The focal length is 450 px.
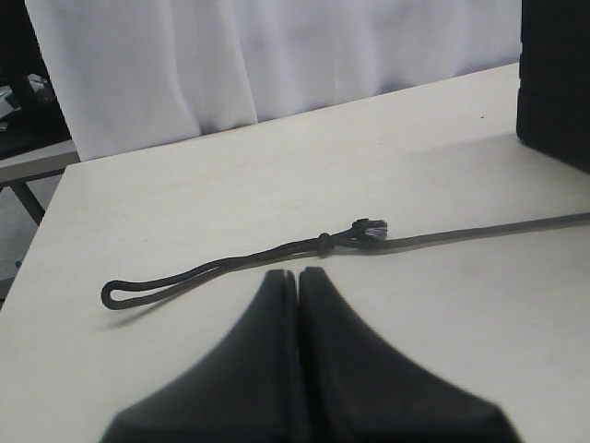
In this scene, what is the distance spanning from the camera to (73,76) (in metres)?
0.59

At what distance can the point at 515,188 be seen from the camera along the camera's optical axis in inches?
17.72

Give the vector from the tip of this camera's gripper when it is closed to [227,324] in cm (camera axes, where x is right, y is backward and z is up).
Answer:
(-5.4, -24.1, -6.6)

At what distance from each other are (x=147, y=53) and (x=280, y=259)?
352mm

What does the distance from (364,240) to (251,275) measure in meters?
0.11

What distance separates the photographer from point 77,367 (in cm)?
34.7

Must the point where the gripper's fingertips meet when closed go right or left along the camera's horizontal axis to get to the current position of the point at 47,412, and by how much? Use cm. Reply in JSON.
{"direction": "left", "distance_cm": 17.3}

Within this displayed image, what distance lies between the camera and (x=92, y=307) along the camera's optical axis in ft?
1.31

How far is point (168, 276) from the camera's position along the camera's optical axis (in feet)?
1.38

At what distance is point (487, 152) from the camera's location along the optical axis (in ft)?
1.69

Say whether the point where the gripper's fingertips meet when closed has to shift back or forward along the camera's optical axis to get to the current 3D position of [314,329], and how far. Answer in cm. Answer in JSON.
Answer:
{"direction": "back", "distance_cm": 3.5}

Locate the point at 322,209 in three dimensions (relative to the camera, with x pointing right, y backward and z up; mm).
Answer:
(30, -473, -8)

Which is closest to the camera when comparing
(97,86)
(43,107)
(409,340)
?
(409,340)

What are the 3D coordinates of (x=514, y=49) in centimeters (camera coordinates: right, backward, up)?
(34.5, -71.4, 23.6)

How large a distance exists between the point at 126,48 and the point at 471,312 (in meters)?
0.51

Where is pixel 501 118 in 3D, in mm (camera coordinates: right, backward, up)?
(262, -577, 104)

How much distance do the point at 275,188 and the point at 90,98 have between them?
0.967 ft

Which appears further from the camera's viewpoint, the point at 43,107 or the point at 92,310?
the point at 43,107

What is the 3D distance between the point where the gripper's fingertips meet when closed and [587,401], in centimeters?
24.2

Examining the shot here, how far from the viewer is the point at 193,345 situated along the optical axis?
34.8 cm

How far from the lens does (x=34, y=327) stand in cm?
39.1

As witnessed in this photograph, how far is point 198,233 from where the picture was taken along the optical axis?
1.542 ft

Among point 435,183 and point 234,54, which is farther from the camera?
point 234,54

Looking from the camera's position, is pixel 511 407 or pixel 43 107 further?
pixel 43 107

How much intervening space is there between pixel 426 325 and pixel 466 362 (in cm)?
3.8

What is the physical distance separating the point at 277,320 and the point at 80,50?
599 mm

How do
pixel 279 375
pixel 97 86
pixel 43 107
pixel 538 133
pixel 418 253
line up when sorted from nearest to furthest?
pixel 279 375 → pixel 418 253 → pixel 538 133 → pixel 97 86 → pixel 43 107
